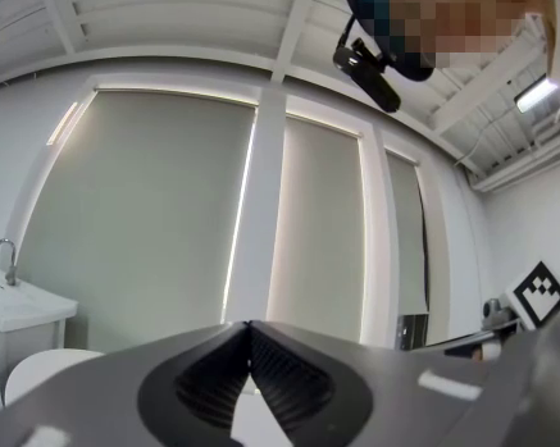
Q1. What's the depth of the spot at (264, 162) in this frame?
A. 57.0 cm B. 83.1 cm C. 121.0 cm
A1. C

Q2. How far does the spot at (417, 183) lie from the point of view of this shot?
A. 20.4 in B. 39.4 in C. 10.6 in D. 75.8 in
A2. D

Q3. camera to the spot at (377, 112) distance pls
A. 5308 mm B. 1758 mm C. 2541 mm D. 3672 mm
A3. B

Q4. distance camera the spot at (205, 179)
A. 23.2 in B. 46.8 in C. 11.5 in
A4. B

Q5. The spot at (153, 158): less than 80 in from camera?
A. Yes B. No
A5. A

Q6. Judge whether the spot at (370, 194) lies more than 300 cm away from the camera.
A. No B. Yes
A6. A

